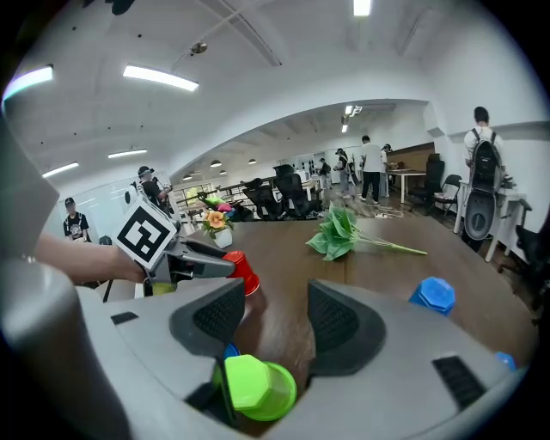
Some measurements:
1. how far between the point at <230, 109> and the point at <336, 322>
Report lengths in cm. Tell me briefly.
I'd say 372 cm.
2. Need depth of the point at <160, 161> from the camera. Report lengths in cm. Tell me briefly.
Approximately 371 cm.
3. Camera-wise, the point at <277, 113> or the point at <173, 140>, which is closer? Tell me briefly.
The nearer one is the point at <277, 113>.
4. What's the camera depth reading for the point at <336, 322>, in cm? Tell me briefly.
It's roughly 6 cm from the lens.
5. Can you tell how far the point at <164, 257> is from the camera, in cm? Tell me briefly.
14 cm from the camera.
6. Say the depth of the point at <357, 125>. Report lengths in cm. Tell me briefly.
It's roughly 369 cm from the lens.
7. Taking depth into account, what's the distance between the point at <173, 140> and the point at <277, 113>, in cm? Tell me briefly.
It's about 381 cm.
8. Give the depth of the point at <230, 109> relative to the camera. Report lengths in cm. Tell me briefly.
The point at <230, 109> sits about 244 cm away.
